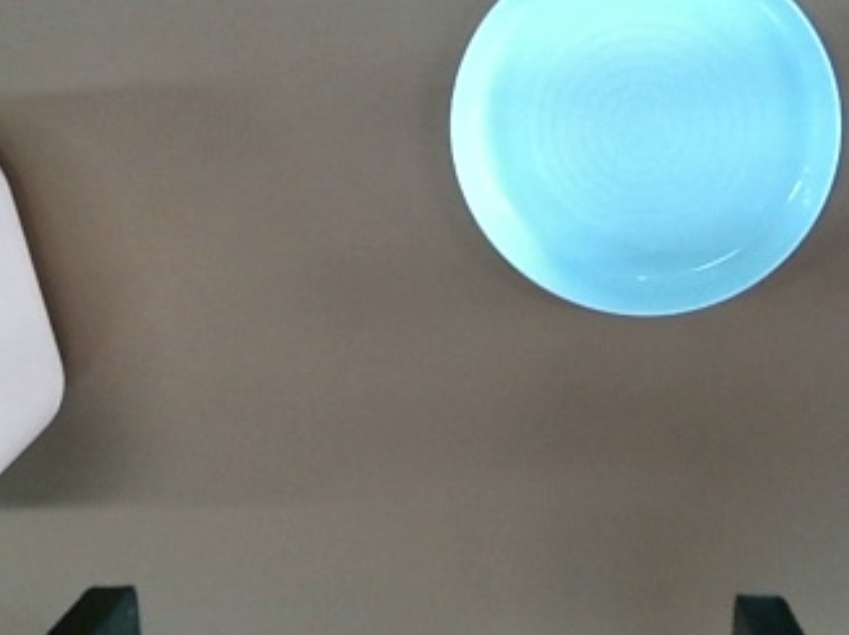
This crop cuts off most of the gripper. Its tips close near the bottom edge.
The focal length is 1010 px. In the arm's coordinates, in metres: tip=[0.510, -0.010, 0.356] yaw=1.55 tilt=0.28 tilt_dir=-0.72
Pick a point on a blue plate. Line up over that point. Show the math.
Blue plate: at (644, 105)
Spot straight below the gripper: (617, 140)
Gap right in the image ≈ 0.013 m
Gap up in the image ≈ 0.017 m
Image right, in the arm's axes = (cos(yaw), sin(yaw)) = (cos(1.55), sin(1.55)) = (0.021, 1.000)
Image up, in the arm's axes = (-sin(yaw), cos(yaw)) = (-1.000, 0.021)
Move = gap right × image right + gap up × image up = 0.013 × (0.021, 1.000) + 0.017 × (-1.000, 0.021) = (-0.017, 0.013) m
Goal = tip + move = (0.510, -0.010) + (-0.017, 0.013) = (0.493, 0.003) m
Distance to move = √((-0.017)² + 0.013²) = 0.021 m
Lined up before the move (within 0.02 m)? 0.021 ≥ 0.02, so no
